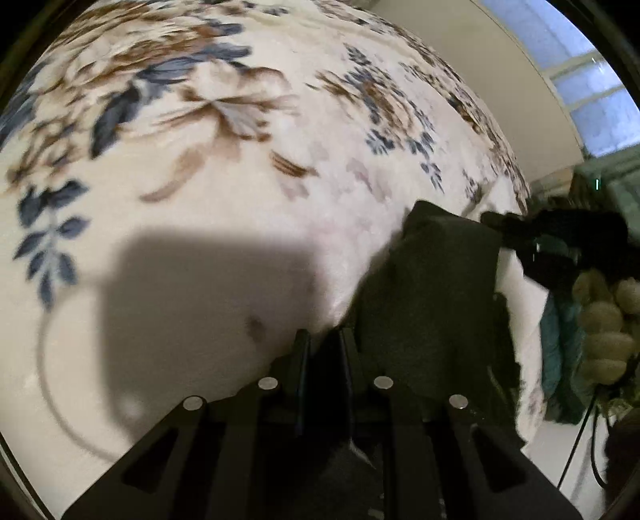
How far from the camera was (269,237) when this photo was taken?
0.127 meters

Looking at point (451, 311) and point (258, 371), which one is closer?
point (258, 371)

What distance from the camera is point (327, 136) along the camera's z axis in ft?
0.547

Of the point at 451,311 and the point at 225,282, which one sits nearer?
the point at 225,282

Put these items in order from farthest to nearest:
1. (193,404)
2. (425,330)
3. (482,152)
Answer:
1. (482,152)
2. (425,330)
3. (193,404)

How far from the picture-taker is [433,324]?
143 millimetres

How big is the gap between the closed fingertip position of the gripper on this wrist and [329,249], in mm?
51

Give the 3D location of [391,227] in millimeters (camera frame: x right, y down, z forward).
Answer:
(53, -33, 183)

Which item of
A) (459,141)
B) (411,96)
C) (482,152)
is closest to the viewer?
(411,96)

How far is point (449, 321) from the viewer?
0.145 meters

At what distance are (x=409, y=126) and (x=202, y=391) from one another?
0.325 meters

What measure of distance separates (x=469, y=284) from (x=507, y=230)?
0.082 meters

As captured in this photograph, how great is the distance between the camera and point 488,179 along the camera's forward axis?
408mm

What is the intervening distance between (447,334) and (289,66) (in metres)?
0.258

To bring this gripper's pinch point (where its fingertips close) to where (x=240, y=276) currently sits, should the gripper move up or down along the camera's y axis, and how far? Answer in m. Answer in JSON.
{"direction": "up", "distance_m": 0.032}

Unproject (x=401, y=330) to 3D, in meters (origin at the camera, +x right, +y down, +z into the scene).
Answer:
(0.047, 0.035, 0.138)

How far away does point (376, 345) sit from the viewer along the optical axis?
0.133 m

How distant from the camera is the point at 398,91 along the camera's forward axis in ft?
0.889

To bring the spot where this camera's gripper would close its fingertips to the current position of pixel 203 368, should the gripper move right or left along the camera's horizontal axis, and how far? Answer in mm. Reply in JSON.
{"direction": "left", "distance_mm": 54}

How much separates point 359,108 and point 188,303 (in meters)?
0.224

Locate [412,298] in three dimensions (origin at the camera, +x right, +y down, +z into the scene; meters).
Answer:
(0.056, 0.017, 0.145)

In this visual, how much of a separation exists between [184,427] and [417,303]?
0.453 ft

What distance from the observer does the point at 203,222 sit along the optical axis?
0.358ft

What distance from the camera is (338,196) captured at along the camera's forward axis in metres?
0.159

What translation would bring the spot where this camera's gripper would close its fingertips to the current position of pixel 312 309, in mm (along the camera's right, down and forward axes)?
(-5, -14, 2)

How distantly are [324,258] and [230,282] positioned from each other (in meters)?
0.057

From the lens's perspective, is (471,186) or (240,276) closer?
(240,276)
